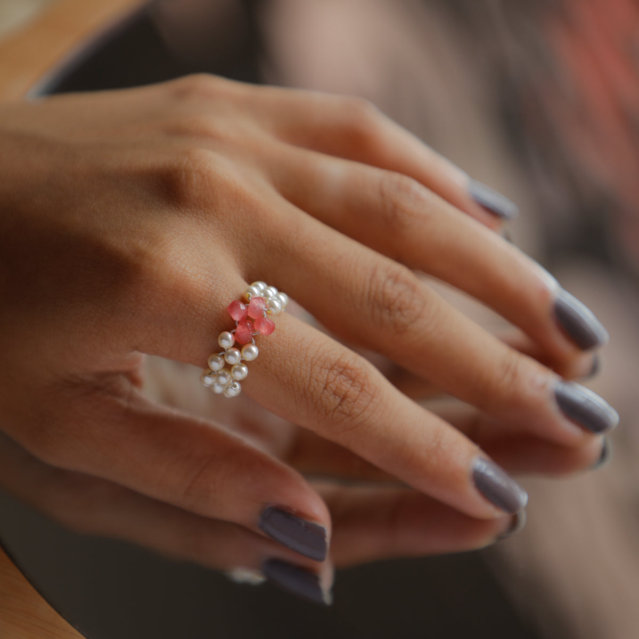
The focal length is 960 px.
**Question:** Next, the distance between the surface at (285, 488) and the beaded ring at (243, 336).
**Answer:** 1.1in

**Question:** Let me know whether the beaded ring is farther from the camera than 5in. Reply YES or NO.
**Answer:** YES

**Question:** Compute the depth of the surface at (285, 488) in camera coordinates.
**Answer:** 6.7in

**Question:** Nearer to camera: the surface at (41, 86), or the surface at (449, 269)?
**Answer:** the surface at (449, 269)

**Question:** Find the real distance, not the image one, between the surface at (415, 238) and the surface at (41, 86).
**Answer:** 4.4in

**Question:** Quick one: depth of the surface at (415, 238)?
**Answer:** 7.7in

